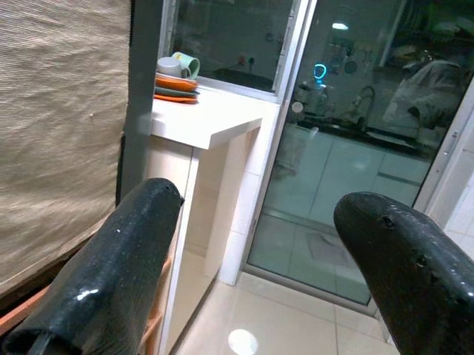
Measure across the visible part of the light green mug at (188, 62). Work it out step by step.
True size ≈ 8.4 cm
Edge pixels: (181, 52), (197, 74)
Size in pixels = √((197 - 181)² + (74 - 52)²) = 27 px
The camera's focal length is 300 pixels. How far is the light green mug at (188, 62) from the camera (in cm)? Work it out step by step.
Distance from the camera = focal length · true size / size in pixels = 300 · 8.4 / 27 = 93.3 cm
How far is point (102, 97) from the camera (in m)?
0.361
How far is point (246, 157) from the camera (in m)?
1.057
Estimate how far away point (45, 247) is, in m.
0.337
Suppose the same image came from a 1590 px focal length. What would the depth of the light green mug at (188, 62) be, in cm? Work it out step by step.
Distance from the camera = focal length · true size / size in pixels = 1590 · 8.4 / 27 = 494.7 cm
